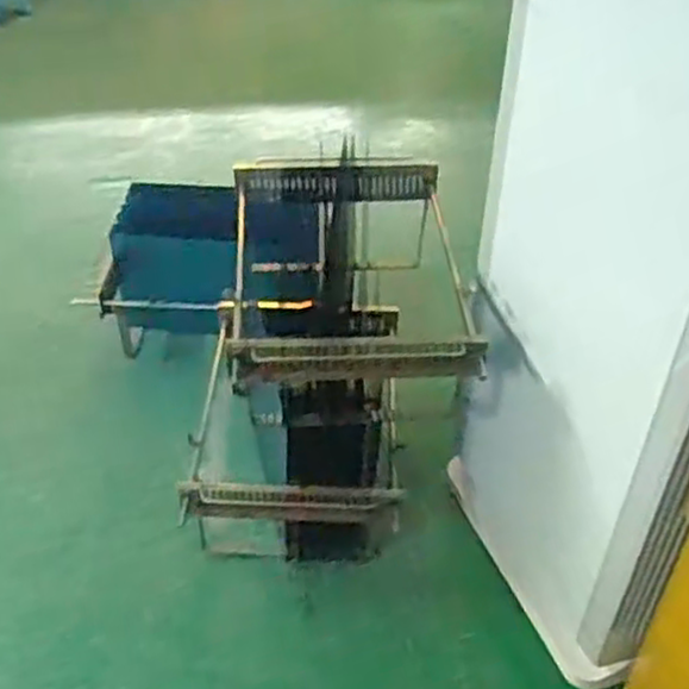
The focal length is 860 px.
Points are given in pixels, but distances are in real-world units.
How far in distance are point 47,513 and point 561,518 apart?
1045 millimetres

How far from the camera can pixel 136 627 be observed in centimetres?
154.0

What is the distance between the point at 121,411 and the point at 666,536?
130.6 cm

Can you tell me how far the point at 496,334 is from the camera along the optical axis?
60.84 inches

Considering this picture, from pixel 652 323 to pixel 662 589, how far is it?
44.1 cm

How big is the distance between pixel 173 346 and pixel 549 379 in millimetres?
1063

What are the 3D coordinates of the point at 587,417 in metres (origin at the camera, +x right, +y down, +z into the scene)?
(0.384, 0.115, 1.356)

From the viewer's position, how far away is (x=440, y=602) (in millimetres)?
1615

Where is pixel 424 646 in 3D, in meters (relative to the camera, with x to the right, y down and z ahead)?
(0.149, 0.564, 1.609)

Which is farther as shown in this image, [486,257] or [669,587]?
[486,257]

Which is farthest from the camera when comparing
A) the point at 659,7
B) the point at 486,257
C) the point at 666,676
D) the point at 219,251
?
the point at 219,251

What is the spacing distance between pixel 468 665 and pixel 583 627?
0.727 ft

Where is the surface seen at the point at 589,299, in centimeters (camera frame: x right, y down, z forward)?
(36.7, -6.8, 128.3)

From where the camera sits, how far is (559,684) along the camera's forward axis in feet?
4.997

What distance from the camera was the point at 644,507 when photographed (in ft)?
4.220

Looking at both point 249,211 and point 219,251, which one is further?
point 219,251

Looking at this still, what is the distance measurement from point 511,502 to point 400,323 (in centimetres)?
51.3

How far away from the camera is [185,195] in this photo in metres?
2.110

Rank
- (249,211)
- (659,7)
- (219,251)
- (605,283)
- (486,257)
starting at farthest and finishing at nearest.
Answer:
1. (219,251)
2. (249,211)
3. (486,257)
4. (605,283)
5. (659,7)

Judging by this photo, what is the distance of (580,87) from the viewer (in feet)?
3.865

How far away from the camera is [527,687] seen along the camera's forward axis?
5.007ft

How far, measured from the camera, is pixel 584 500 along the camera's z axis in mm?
1430
